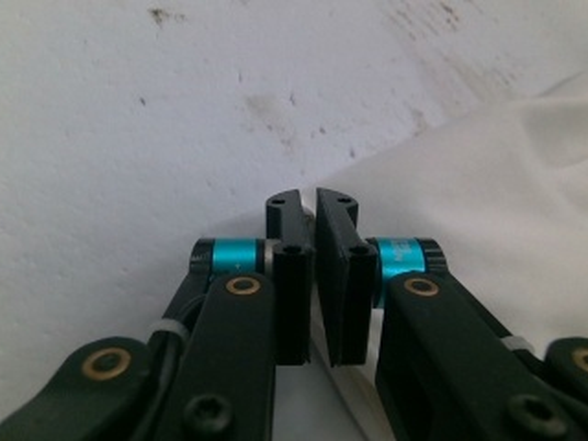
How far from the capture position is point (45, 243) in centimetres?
9.2

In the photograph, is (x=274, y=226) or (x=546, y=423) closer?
(x=546, y=423)

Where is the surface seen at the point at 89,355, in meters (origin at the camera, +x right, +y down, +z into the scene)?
(-0.030, 0.020, 0.057)

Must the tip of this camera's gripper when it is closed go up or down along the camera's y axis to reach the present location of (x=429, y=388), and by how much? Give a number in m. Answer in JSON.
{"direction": "down", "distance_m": 0.023}

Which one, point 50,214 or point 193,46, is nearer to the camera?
point 50,214

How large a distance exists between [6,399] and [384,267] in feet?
0.266

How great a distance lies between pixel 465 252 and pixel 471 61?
13.6 cm

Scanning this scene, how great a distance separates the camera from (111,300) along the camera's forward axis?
9.2 centimetres

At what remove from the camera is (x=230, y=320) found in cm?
6.3

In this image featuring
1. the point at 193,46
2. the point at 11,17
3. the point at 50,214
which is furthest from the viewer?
the point at 193,46

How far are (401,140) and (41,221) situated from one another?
13.2 centimetres

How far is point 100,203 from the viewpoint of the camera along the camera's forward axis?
0.102 m

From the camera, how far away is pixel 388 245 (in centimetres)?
8.9

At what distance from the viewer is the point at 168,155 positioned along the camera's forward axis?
0.118 meters

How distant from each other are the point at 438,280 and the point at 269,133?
0.270 feet

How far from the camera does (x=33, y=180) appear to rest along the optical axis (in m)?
0.098

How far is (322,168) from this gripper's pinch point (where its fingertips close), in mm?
35

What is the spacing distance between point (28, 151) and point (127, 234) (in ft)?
0.113

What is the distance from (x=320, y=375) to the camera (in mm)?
104

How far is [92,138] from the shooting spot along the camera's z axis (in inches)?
4.34

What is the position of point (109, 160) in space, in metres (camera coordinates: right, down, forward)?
(-0.052, -0.017, 0.109)

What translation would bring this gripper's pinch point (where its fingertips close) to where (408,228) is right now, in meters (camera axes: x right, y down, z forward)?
(0.034, 0.001, 0.022)

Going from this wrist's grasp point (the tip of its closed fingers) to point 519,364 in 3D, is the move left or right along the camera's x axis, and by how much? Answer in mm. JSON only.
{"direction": "right", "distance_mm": 27}

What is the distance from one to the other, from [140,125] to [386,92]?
109 mm

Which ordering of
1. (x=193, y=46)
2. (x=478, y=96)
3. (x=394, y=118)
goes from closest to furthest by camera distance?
1. (x=193, y=46)
2. (x=394, y=118)
3. (x=478, y=96)

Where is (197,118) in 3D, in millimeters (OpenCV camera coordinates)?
(-32, -33, 129)
